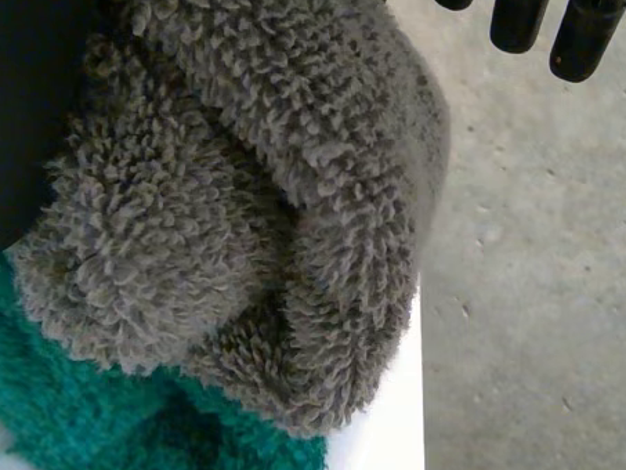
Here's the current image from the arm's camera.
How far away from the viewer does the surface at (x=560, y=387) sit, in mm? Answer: Roughly 605 millimetres
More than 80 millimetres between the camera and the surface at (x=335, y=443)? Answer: Yes
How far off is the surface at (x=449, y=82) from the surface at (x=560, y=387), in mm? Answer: Roughly 366 millimetres
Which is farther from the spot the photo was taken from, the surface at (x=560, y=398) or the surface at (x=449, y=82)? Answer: The surface at (x=560, y=398)
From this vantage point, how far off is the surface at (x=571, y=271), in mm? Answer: Roughly 549 millimetres
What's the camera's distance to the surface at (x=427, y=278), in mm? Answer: Roughly 581 millimetres
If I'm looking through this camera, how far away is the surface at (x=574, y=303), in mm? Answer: Roughly 562 millimetres
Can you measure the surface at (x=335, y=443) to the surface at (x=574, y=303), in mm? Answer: Roughly 480 millimetres
